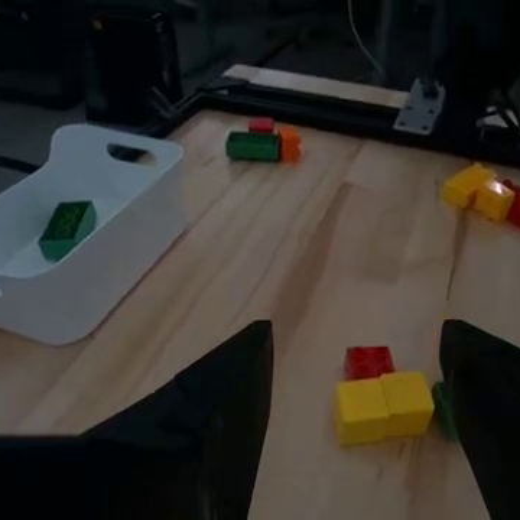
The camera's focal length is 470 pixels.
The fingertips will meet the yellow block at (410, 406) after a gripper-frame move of 4.8 centimeters right, 13.1 centimeters down and 15.2 centimeters forward.
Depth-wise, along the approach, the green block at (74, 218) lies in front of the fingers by 33.0 centimeters.
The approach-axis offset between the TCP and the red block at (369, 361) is 19.4 centimeters.
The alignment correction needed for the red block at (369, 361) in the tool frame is 2.5 centimeters right and 12.4 centimeters down.
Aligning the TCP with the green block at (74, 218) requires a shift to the left.
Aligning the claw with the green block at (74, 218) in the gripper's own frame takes 24.3 centimeters left and 5.4 centimeters down.
